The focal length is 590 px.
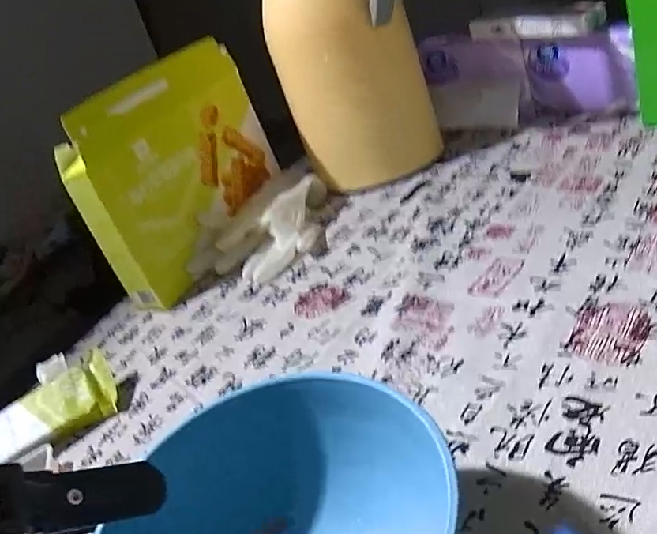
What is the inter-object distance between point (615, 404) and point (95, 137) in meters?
0.442

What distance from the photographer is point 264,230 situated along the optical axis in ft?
1.763

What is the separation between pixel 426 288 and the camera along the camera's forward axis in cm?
40.7

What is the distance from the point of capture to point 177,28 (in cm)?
287.4

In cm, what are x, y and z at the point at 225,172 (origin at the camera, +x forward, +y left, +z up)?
(58.9, 10.6, 9.8)

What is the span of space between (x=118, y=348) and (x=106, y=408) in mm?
100

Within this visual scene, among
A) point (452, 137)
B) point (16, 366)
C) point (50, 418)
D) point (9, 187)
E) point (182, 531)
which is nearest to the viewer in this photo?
point (182, 531)

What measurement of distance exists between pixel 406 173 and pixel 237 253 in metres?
0.188

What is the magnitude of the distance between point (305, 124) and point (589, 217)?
30.3 cm

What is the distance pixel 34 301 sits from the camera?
1.856 metres

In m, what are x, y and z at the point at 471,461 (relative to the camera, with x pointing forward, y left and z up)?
(0.268, -0.069, -0.094)

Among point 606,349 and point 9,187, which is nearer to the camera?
point 606,349

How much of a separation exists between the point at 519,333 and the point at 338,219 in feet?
0.870

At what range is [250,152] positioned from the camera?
24.36 inches

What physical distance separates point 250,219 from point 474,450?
0.343 metres

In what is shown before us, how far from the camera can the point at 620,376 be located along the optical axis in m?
0.278

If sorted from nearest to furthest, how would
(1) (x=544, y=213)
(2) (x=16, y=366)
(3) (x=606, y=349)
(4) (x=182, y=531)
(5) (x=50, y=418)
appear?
(4) (x=182, y=531)
(3) (x=606, y=349)
(5) (x=50, y=418)
(1) (x=544, y=213)
(2) (x=16, y=366)

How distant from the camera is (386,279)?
435mm

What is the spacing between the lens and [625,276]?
1.135ft

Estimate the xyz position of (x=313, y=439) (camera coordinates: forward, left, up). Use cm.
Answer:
(26.1, 0.8, -7.8)

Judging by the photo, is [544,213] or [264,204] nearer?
[544,213]

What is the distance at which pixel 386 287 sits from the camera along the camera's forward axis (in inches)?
16.81

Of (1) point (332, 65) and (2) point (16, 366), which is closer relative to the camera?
(1) point (332, 65)
